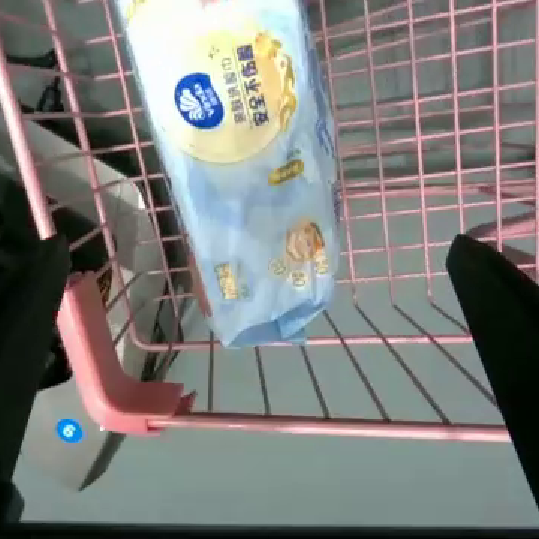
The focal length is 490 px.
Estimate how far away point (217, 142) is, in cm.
23.3
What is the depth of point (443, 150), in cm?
77.1
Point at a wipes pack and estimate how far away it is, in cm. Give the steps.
Pixel: (222, 51)
Edges: (171, 181), (333, 139)
Size in pixels = sqrt((333 - 171)^2 + (181 - 139)^2) = 167 px
True size ≈ 8.0 cm
Depth = focal length * true size / size in pixels = 490 * 8.0 / 167 = 23.5 cm
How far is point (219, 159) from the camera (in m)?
0.234
